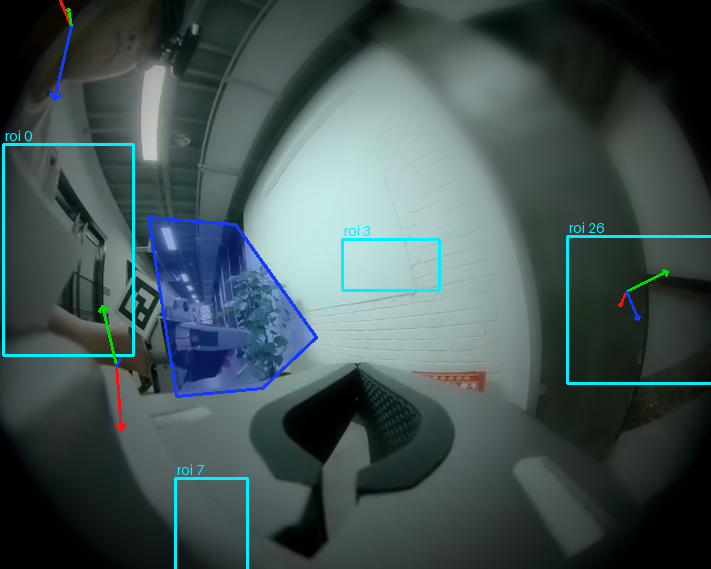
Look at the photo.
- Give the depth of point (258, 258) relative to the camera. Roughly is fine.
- Point (258, 258) sits about 2.3 metres away.
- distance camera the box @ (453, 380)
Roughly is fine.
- Somewhere near 0.6 metres.
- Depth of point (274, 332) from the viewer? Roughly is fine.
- Depth: 1.6 metres.
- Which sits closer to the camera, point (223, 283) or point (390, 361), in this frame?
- Point (390, 361) sits closer.
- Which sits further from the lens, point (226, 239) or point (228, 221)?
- It's point (226, 239).
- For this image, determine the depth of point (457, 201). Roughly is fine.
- Looks like 0.6 metres.
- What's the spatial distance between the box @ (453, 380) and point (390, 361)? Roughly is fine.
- It comes to 0.4 metres.
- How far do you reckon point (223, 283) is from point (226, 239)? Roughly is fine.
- 1.3 metres or so.
